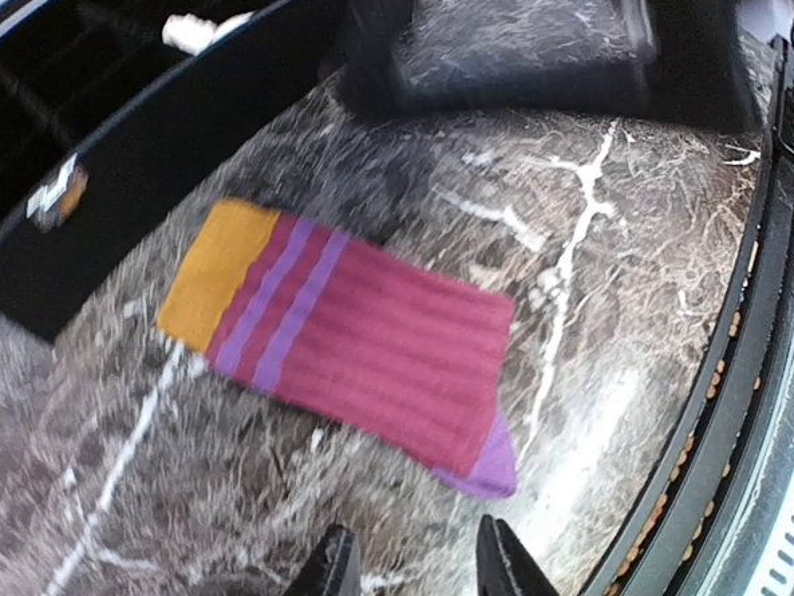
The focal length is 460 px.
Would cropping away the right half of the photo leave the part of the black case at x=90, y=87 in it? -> yes
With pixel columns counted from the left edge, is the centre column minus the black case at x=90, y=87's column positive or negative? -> positive
